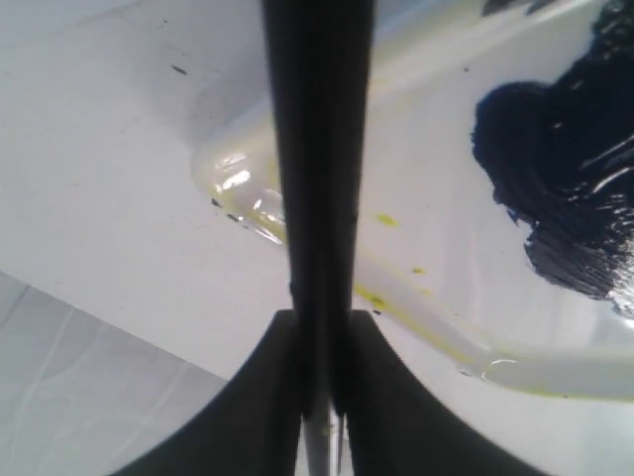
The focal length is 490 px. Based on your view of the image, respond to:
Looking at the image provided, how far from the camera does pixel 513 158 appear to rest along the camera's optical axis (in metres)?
0.113

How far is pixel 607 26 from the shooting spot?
0.267 feet

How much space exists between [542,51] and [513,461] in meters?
0.068

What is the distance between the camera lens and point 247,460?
6.2 cm

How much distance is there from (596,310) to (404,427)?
121 millimetres

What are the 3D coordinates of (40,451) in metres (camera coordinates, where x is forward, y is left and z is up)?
(0.459, 0.258, -0.221)

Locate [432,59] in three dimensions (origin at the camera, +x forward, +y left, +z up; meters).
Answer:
(0.096, -0.023, 0.031)

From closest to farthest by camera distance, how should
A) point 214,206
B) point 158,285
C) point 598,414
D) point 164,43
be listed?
point 164,43 < point 214,206 < point 598,414 < point 158,285

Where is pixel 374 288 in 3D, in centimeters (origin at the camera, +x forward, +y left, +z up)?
(19.2, -2.3, -2.9)

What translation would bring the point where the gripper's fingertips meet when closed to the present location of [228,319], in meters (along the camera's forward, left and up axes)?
(0.217, 0.062, -0.040)

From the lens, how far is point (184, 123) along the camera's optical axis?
5.74 inches

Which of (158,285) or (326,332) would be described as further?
(158,285)

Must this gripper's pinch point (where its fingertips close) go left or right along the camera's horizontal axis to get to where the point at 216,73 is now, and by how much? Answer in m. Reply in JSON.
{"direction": "left", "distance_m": 0.027}

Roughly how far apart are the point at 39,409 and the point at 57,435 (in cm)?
3.3

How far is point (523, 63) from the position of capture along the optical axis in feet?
0.303

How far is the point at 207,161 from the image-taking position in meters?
0.149

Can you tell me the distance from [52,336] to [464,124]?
19.43 inches

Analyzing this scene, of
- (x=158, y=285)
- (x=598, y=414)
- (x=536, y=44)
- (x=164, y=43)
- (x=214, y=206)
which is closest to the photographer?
(x=536, y=44)

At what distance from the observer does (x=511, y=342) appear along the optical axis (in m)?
0.209

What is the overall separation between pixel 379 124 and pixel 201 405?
567mm

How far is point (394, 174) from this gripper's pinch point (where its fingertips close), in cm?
4.9

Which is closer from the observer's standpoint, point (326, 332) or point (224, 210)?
point (326, 332)

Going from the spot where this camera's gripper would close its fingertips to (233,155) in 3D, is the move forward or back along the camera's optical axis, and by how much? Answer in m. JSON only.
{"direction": "forward", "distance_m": 0.025}

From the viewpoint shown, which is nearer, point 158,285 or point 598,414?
point 598,414

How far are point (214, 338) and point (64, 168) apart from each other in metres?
0.242

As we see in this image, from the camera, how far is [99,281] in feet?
1.164

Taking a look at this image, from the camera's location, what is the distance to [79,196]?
224 mm
